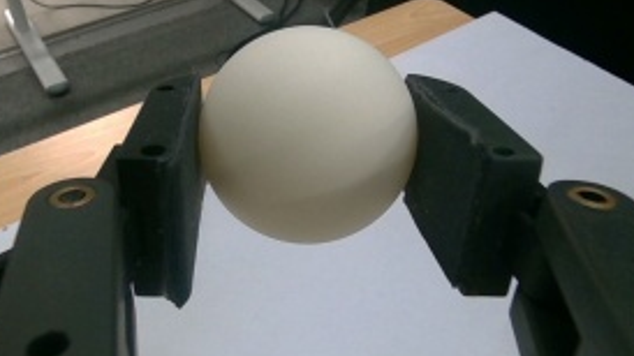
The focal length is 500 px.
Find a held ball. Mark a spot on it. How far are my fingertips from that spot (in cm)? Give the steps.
Where the fingertips would meet: pixel (292, 138), depth: about 10.8 cm
Held ball: pixel (308, 132), depth: about 9.7 cm
Ahead = object depth - fingertip depth = 9.7 - 10.8 = -1.1 cm
Right of the fingertips: about 0.3 cm
Down from the fingertips: about -0.1 cm
Total distance = sqrt(ahead^2 + right^2 + down^2) = sqrt((-1.1)^2 + 0.3^2 + (-0.1)^2) = 1.1 cm
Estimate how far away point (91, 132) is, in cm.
48.1
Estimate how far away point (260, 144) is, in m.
0.098
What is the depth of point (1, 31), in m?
1.789
